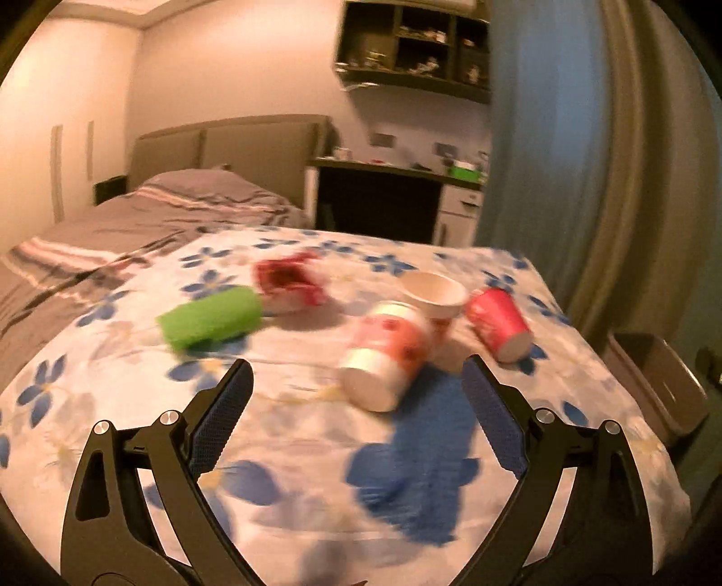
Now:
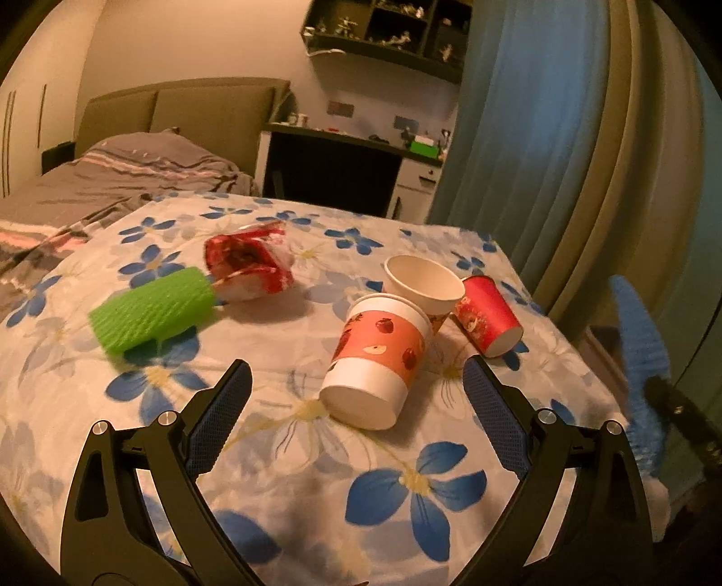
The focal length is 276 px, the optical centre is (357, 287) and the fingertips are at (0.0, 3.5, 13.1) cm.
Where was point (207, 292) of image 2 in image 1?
[255, 305]
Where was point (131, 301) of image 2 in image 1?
[192, 311]
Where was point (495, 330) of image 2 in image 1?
[504, 335]
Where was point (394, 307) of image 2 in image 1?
[399, 311]
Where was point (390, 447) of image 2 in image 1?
[393, 427]
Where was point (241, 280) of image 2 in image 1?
[285, 296]
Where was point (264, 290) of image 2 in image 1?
[302, 305]
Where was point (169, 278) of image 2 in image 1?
[224, 295]
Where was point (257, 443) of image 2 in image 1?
[284, 415]
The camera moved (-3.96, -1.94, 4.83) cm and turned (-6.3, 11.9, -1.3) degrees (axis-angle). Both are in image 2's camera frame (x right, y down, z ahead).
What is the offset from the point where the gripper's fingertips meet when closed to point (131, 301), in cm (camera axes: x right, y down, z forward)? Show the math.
In image 1: (192, 311)
Lens distortion: too large to triangulate
Depth by eye ≈ 17.4 cm
Right of the camera ≈ -19.2 cm
Down from the camera ≈ 1.2 cm
Offset = (right, down, depth) - fingertips = (-19.2, 1.2, 17.4) - (0.0, 3.5, 13.1) = (-19.2, -2.3, 4.3) cm
Between the fingers? no
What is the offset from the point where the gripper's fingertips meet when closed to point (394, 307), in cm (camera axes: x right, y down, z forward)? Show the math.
In image 1: (399, 311)
Lens distortion: small
Without the rotation = (399, 311) rotated by (6.3, -11.9, 1.3) degrees = (341, 281)
Shift in x = 341 - 394 = -53 px
Pixels from centre = 341 - 357 = -16 px
Depth = (focal length · move right - pixels from centre · move ahead) / shift = (276 · (-3.96) - (-16) · 4.83) / (-53) = (-1092.96 - (-77.28)) / (-53) = -1015.68 / (-53) = 19.2 cm
Right of the camera = (x - centre x) · depth / focal length = (394 - 357) · 19.2 / 276 = 2.6 cm
Down from the camera = (y - centre y) · depth / focal length = (307 - 287) · 19.2 / 276 = 1.4 cm
Offset = (right, down, depth) - fingertips = (2.6, 1.4, 19.2) - (0.0, 3.5, 13.1) = (2.6, -2.1, 6.1) cm
Between the fingers? no
